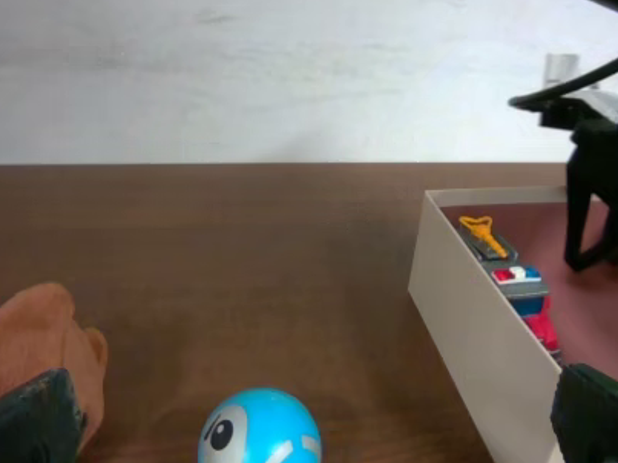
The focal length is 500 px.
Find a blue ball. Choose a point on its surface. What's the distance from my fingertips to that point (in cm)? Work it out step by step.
Where the fingertips would meet: at (317, 393), depth ~ 9.5 cm
Blue ball: at (261, 436), depth ~ 22.1 cm
Ahead = object depth - fingertip depth = 22.1 - 9.5 = 12.6 cm
Right of the fingertips ~ -2.6 cm
Down from the fingertips ~ 6.4 cm
Distance = sqrt(ahead**2 + right**2 + down**2) = sqrt(12.6**2 + (-2.6)**2 + 6.4**2) = 14.4 cm
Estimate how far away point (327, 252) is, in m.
0.456
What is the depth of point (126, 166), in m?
0.589
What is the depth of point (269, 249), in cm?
45.6
